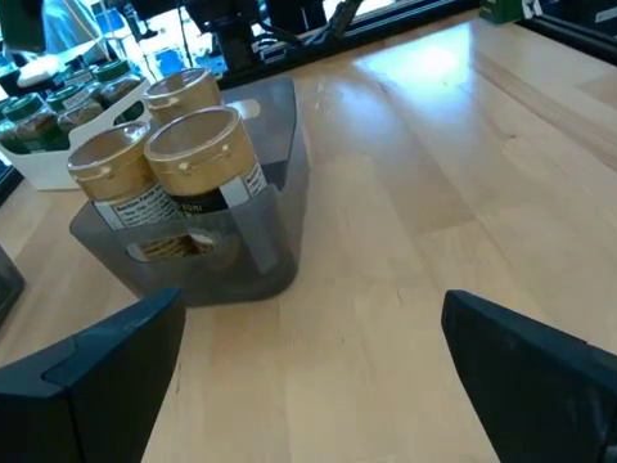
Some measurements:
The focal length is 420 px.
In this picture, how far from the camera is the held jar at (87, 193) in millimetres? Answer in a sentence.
The camera can't see the held jar from here.
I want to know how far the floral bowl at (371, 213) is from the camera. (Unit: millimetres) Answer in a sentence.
The camera can't see the floral bowl from here.
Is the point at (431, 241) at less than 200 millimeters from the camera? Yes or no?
No.
